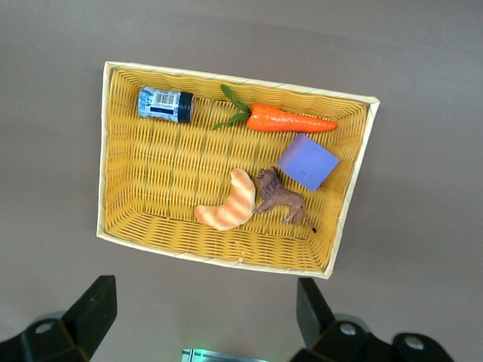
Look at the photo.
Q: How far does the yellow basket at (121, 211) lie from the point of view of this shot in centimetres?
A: about 53.1 cm
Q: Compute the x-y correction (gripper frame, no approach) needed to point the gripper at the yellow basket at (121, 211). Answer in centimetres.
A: left by 17.4 cm / down by 5.0 cm
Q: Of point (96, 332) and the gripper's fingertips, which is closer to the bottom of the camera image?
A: point (96, 332)
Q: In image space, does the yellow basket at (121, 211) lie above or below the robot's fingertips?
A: above
